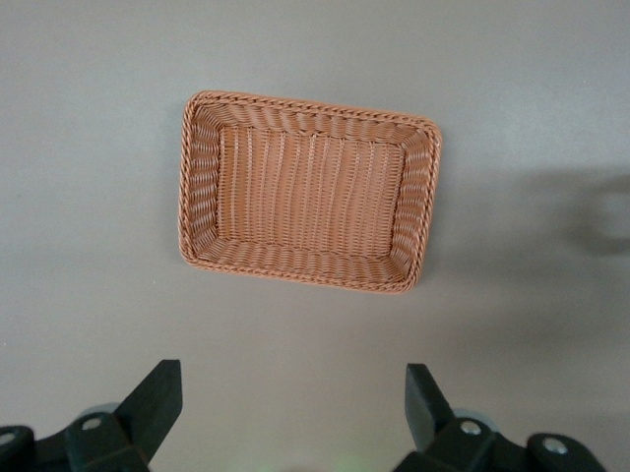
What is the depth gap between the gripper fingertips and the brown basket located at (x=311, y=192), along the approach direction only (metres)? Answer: Around 0.422 m
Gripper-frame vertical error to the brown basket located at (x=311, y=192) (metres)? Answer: Up by 0.098 m
